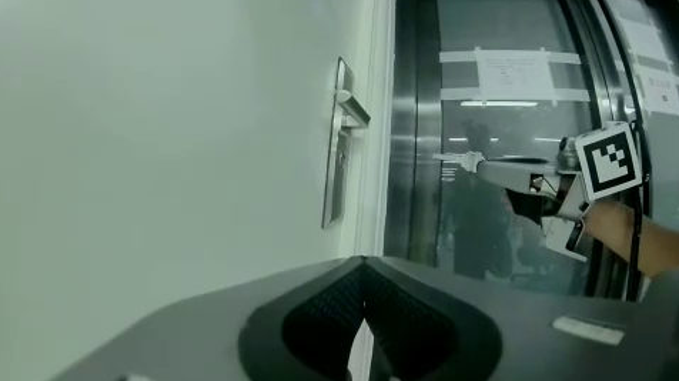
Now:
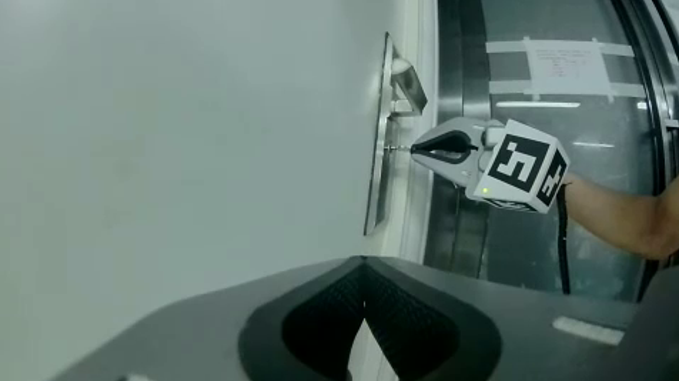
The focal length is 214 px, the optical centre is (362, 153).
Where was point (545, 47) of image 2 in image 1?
[495, 57]
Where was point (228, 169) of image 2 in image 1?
[216, 183]
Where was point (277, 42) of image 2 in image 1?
[245, 85]
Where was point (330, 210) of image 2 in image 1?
[291, 208]
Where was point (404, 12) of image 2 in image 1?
[359, 30]
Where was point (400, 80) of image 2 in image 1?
[347, 104]
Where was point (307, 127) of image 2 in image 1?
[270, 147]
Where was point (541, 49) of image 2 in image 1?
[490, 58]
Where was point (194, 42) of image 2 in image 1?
[187, 98]
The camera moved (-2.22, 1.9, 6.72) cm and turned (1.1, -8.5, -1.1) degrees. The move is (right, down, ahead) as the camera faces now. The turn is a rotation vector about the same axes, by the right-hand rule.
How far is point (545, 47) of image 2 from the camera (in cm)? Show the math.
Match in image 1: (495, 57)
Lens distortion: too large to triangulate
Depth by eye ≈ 63.2 cm
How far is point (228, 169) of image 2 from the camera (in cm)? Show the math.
Match in image 1: (216, 183)
Lens distortion: too large to triangulate
Depth by eye ≈ 12.4 cm
